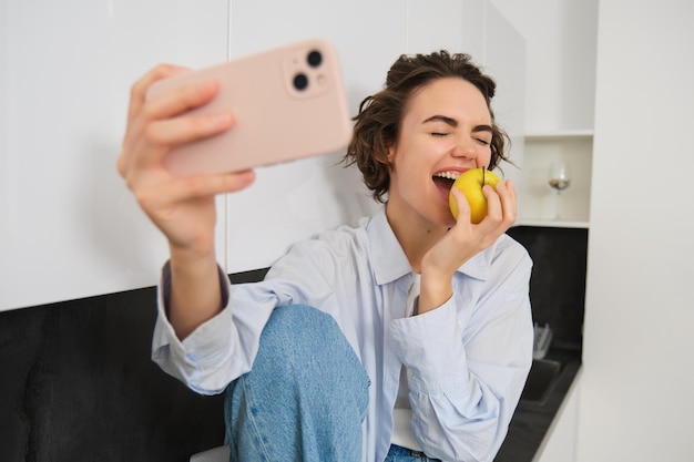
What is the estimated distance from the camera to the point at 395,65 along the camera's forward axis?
47.6 inches

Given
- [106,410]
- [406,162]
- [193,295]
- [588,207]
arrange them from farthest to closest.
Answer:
[588,207] → [406,162] → [106,410] → [193,295]

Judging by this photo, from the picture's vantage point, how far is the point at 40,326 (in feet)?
2.56

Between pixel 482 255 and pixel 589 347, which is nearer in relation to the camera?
pixel 482 255

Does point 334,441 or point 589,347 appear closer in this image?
point 334,441

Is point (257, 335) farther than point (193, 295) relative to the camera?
Yes

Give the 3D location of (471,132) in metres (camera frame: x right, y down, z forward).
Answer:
(0.24, -0.19, 1.13)

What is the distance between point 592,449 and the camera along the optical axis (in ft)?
7.24

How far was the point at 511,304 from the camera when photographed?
115cm

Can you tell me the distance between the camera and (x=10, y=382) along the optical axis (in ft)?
2.46

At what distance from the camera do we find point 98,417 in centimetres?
88

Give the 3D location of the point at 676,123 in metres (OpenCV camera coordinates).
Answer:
(1.13, -0.37, 1.99)

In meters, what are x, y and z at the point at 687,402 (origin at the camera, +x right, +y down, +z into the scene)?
(1.19, 0.60, 2.03)

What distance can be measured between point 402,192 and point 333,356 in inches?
18.2

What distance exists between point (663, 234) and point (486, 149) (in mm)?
1201

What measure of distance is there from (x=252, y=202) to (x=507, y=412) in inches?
23.1

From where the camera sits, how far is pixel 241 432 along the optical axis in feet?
2.48

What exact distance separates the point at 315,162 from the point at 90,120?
0.52 m

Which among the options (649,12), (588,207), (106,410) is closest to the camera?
(106,410)

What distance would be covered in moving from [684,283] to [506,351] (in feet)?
4.15

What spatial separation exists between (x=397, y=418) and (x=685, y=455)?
1.49 metres

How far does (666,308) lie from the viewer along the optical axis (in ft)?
6.66

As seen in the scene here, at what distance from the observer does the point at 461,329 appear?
1.11 meters
